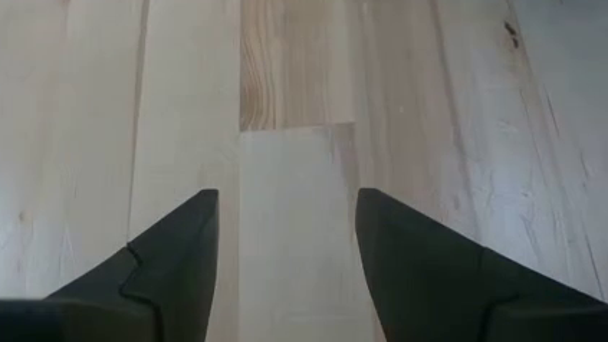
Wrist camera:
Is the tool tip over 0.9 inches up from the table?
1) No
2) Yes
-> 2
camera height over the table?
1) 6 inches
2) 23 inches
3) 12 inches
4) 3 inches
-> 1
